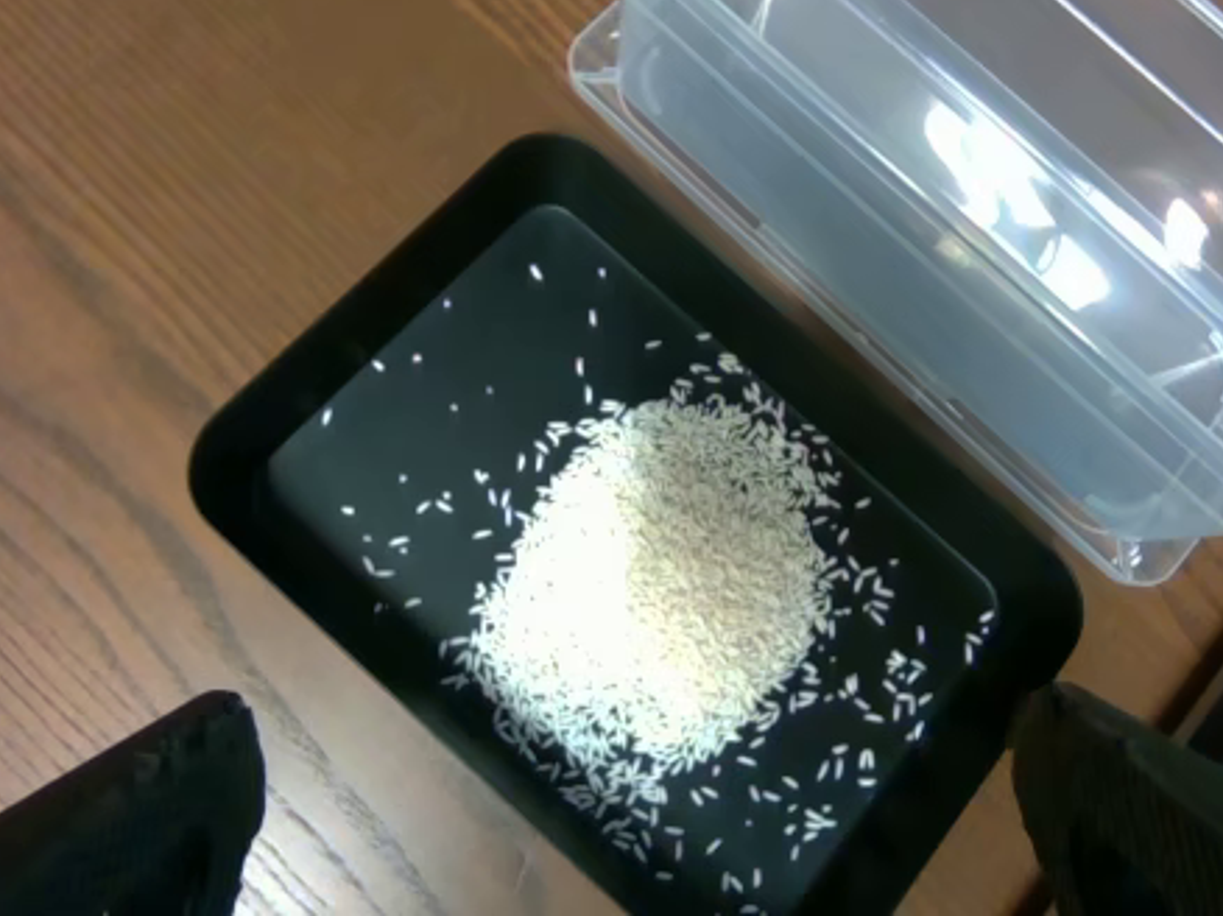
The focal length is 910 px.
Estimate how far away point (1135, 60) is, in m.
0.340
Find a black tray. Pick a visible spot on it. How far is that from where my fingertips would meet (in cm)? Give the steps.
Where the fingertips would meet: at (624, 736), depth ≈ 9.5 cm
Black tray: at (436, 417), depth ≈ 34.4 cm
Ahead = object depth − fingertip depth = 34.4 − 9.5 = 24.9 cm
Right of the fingertips ≈ -7.4 cm
Down from the fingertips ≈ -3.3 cm
Straight-line distance = √(ahead² + right² + down²) = √(24.9² + (-7.4)² + (-3.3)²) = 26.2 cm
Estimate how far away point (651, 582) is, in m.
0.339
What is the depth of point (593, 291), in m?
0.363
